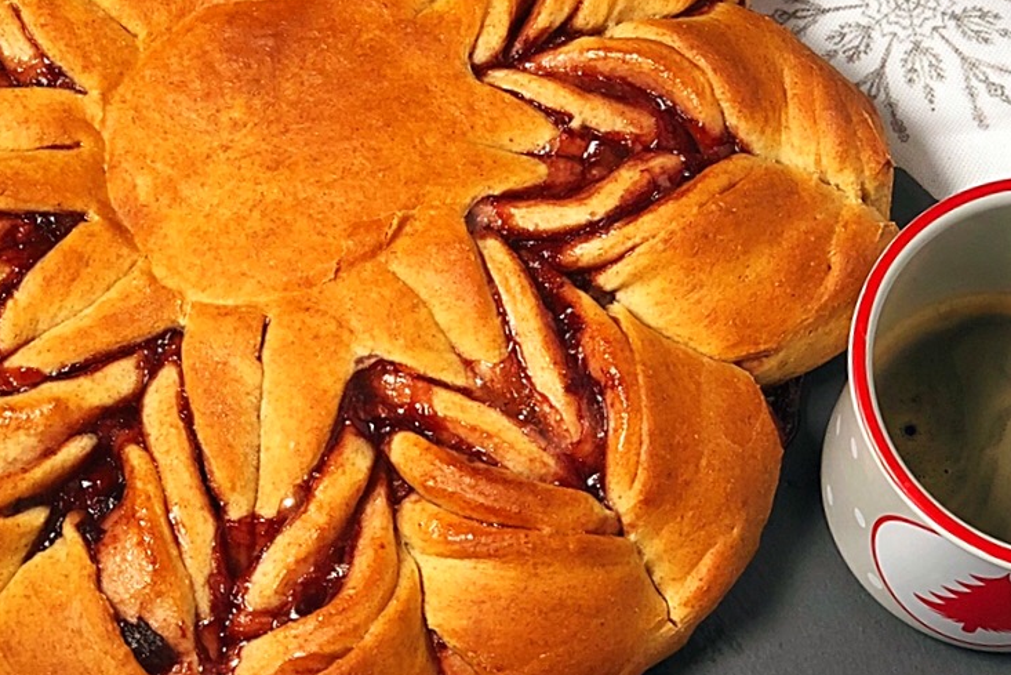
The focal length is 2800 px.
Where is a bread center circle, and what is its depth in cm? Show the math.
Location: (297, 142)
Edge pixels: (108, 184), (516, 101)
Span in pixels = sqrt((516 - 108)^2 + (184 - 101)^2) = 416 px
Actual span ≈ 7.3 cm
Distance from the camera = focal length * actual span / span in pixels = 2800 * 7.3 / 416 = 49.1 cm
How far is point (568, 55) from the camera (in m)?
0.504
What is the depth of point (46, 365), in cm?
48.1
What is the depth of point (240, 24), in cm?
49.6
